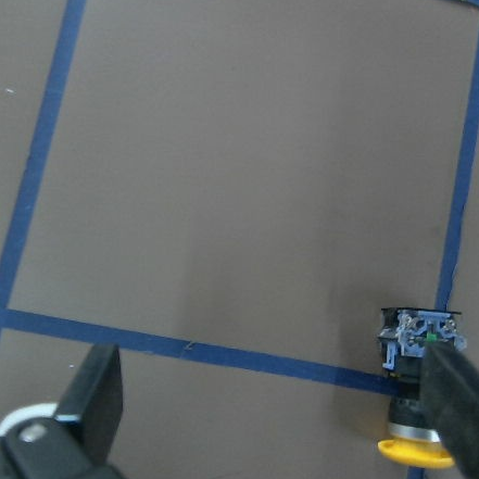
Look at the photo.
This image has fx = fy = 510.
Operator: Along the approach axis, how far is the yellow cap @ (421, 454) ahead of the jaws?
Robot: 8 cm
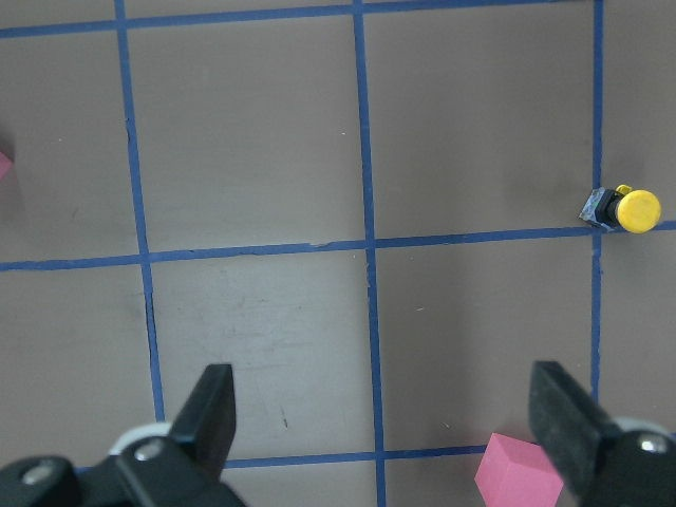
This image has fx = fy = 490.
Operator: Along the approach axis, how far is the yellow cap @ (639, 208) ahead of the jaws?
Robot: 30 cm
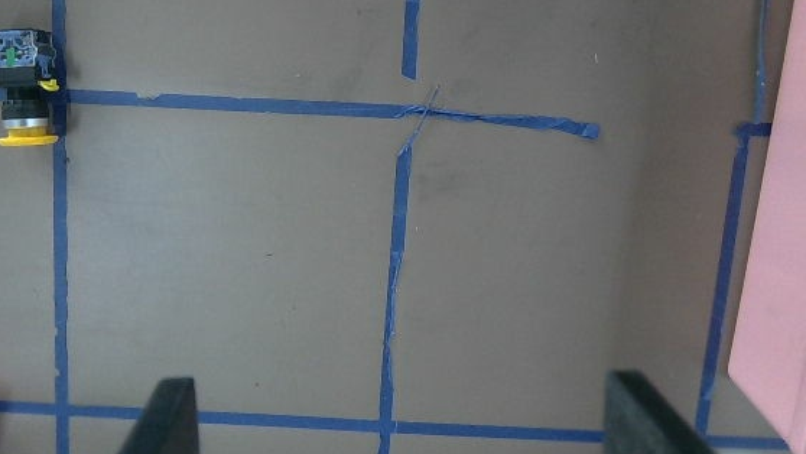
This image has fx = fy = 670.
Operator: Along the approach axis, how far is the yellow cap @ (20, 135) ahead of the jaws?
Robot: 29 cm
